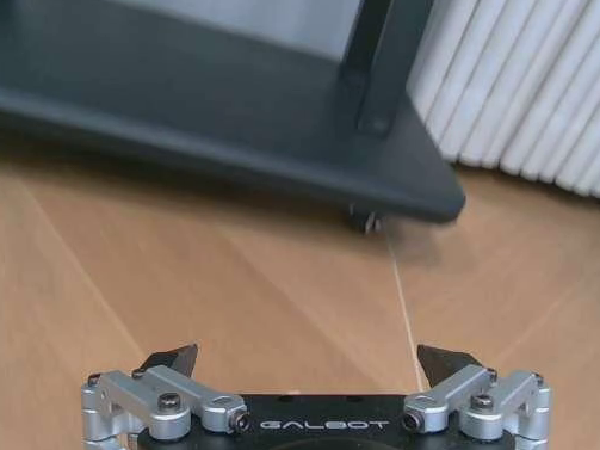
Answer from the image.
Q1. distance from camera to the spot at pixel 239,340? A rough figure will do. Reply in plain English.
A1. From where the picture was taken, the spot at pixel 239,340 is about 37 centimeters away.

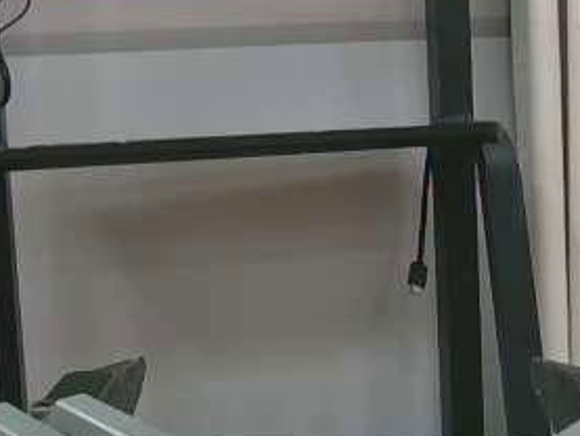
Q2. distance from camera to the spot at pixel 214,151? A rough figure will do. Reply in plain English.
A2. From where the picture was taken, the spot at pixel 214,151 is about 73 centimeters away.

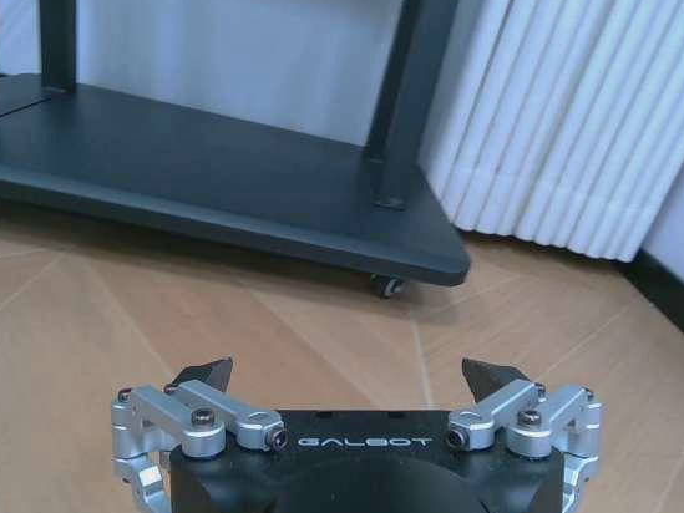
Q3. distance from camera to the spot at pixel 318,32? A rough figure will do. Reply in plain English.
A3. From where the picture was taken, the spot at pixel 318,32 is about 84 centimeters away.

